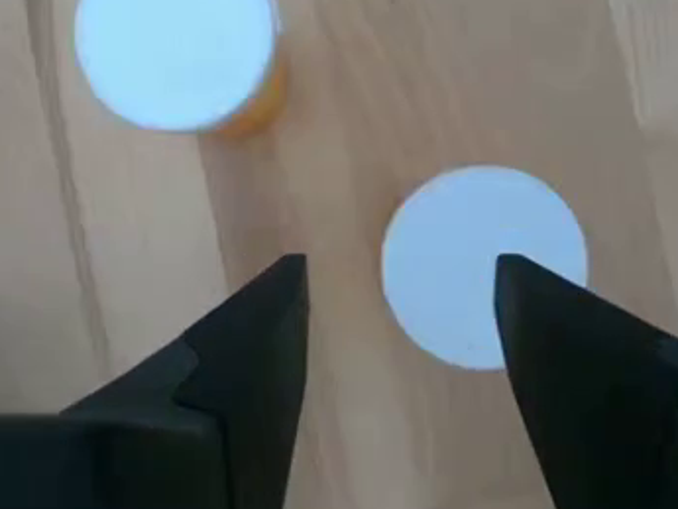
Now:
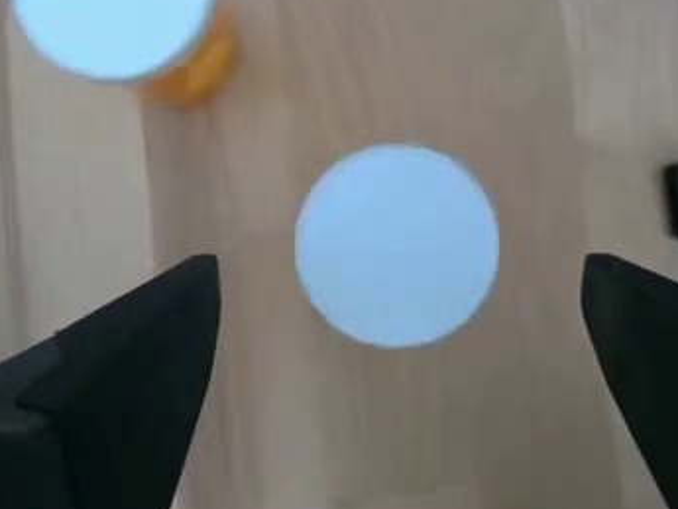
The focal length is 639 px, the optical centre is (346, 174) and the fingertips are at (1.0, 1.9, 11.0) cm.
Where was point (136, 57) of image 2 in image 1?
[202, 105]
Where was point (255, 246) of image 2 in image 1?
[325, 267]
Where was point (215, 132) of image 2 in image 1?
[273, 159]
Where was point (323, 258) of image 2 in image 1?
[409, 282]
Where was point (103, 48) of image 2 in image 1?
[170, 100]
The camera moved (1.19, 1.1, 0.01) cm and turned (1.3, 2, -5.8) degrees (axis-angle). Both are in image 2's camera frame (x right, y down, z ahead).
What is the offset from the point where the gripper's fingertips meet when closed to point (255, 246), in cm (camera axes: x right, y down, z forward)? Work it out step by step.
Same point in image 1: (325, 267)
Lens distortion: small
Corrected for the turn = (325, 267) rotated by (-1.3, -2, 5.8) degrees = (292, 278)
Shift in x = 292 − 255 = 37 px
Pixels from centre = 292 − 346 = -54 px
Depth = (focal length × move right − pixels from centre × move ahead) / shift = (639 × 1.19 − (-54) × 0.01) / 37 = (760.41 − (-0.54)) / 37 = 760.95 / 37 = 20.6 cm
Right of the camera = (x − centre x) × depth / focal length = (255 − 346) × 20.6 / 639 = -2.9 cm
Down from the camera = (y − centre y) × depth / focal length = (246 − 174) × 20.6 / 639 = 2.3 cm
Offset = (right, down, depth) − fingertips = (-2.9, 2.3, 20.6) − (1.0, 1.9, 11.0) = (-3.9, 0.4, 9.6) cm
Between the fingers? no
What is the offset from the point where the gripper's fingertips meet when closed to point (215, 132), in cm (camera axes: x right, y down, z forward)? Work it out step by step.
Same point in image 1: (273, 159)
Lens distortion: small
Corrected for the turn = (273, 159) rotated by (-1.3, -2, 5.8) degrees = (252, 165)
Shift in x = 252 − 215 = 37 px
Pixels from centre = 252 − 346 = -94 px
Depth = (focal length × move right − pixels from centre × move ahead) / shift = (639 × 1.19 − (-94) × 0.01) / 37 = (760.41 − (-0.94)) / 37 = 761.35 / 37 = 20.6 cm
Right of the camera = (x − centre x) × depth / focal length = (215 − 346) × 20.6 / 639 = -4.2 cm
Down from the camera = (y − centre y) × depth / focal length = (132 − 174) × 20.6 / 639 = -1.4 cm
Offset = (right, down, depth) − fingertips = (-4.2, -1.4, 20.6) − (1.0, 1.9, 11.0) = (-5.2, -3.3, 9.6) cm
Between the fingers? no
